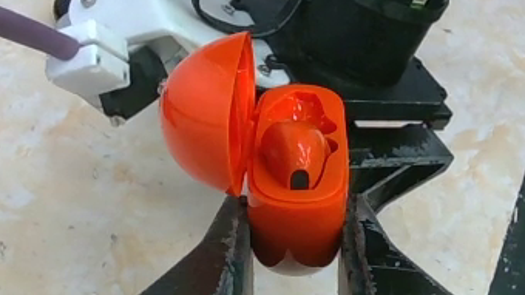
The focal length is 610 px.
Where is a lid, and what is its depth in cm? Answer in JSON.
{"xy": [209, 93], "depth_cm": 11.3}
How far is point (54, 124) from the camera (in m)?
0.352
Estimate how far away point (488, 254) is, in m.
0.340
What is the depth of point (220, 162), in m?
0.109
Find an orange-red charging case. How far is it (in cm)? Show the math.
Position in the image: (278, 147)
Edges: (194, 53), (340, 227)
Apparent size = √((340 - 194)² + (227 - 53)²) = 227 px
Physical size ≈ 4.5 cm
Depth = focal length × physical size / apparent size = 610 × 4.5 / 227 = 12.1 cm
